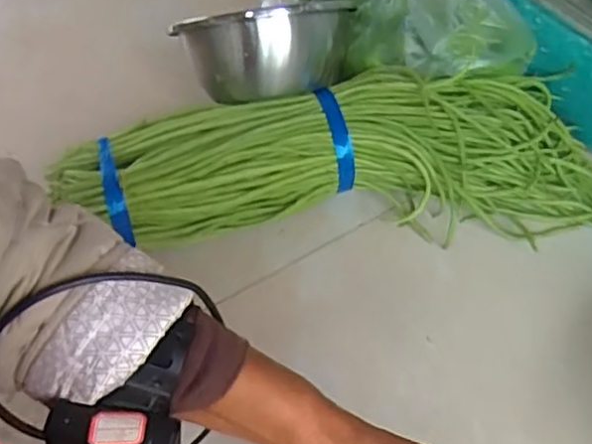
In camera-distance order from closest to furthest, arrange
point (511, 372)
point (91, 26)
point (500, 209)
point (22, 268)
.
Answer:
point (22, 268) < point (511, 372) < point (500, 209) < point (91, 26)

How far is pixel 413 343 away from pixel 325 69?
0.394m

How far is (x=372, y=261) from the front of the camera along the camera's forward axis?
2.692 ft

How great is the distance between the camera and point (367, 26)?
911mm

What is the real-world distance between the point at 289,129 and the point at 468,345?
1.100ft

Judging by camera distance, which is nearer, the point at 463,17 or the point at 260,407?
the point at 260,407

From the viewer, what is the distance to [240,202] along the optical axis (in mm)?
783

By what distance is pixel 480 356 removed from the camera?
2.412 ft

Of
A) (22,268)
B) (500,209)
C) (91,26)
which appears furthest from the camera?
(91,26)

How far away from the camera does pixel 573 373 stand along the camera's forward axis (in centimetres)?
71.5

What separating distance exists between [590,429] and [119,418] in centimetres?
53.1

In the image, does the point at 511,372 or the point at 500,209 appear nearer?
the point at 511,372

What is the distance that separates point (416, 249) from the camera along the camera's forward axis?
82.3cm

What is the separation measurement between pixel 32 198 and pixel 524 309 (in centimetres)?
57.6

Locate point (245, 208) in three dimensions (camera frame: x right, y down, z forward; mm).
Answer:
(-59, -18, 793)

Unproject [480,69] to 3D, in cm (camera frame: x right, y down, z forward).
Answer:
(24.6, -20.4, 82.1)

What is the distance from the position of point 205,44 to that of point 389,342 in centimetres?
43.5

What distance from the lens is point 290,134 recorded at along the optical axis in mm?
789

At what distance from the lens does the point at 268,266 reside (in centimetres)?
81.8

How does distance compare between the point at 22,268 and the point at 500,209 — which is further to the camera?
the point at 500,209

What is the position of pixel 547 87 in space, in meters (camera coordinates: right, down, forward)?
(0.361, -0.192, 0.875)

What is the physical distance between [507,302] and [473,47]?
32.1 centimetres

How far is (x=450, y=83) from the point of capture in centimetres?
82.3
